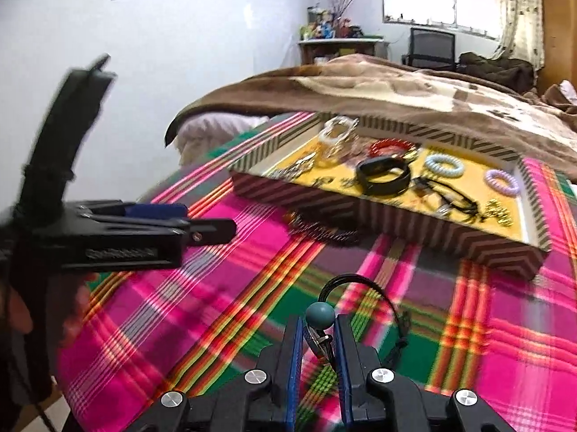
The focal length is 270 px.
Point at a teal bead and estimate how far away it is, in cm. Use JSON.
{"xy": [318, 315], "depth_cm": 11.7}
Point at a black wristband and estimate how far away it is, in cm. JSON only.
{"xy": [375, 166], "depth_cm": 29.5}
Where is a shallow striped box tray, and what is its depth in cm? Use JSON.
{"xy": [464, 240], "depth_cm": 19.7}
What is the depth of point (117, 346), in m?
0.166
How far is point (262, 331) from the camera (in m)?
0.175
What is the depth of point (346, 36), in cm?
195.8
